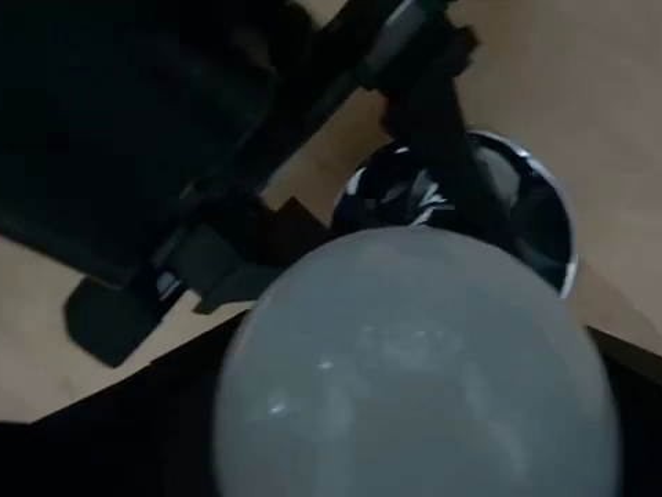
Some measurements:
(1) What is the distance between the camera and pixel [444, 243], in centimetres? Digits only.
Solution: 7.0
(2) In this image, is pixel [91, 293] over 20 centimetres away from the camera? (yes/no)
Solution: No
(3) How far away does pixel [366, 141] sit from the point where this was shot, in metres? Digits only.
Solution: 0.186
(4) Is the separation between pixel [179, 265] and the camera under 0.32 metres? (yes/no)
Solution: Yes
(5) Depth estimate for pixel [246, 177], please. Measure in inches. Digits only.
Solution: 5.4
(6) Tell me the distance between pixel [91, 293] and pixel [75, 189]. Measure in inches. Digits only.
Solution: 3.2
